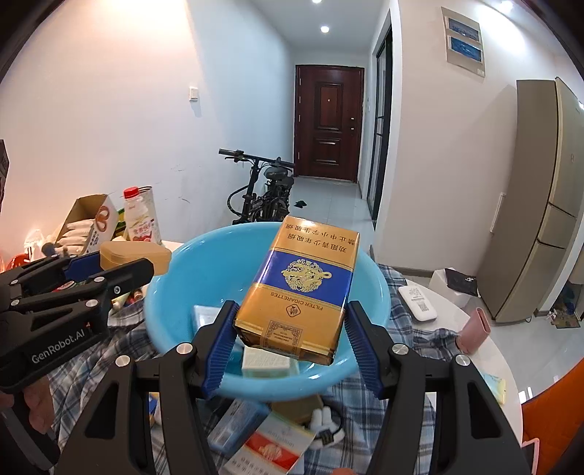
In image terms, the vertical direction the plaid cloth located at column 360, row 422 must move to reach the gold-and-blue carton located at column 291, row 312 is up.
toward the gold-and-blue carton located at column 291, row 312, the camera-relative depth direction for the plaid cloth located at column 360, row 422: closer
